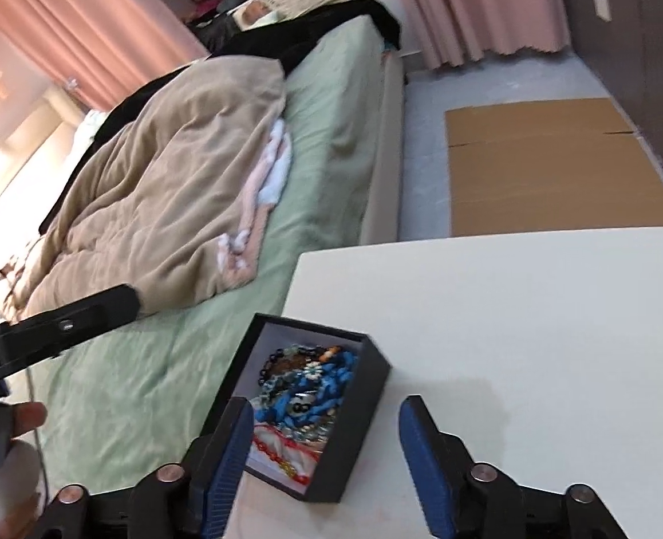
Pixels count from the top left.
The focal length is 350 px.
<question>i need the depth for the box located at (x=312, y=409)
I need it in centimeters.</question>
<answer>~23.2 centimeters</answer>
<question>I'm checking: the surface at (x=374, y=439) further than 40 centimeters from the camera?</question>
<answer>no</answer>
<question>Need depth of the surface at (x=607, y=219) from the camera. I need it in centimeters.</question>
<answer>~68.0 centimeters</answer>
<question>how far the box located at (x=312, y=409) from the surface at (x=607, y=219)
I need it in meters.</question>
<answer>~0.868 meters</answer>
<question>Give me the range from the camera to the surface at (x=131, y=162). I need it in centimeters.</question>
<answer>~65.4 centimeters</answer>
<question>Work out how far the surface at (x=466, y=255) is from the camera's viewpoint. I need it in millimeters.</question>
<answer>~296 millimeters</answer>
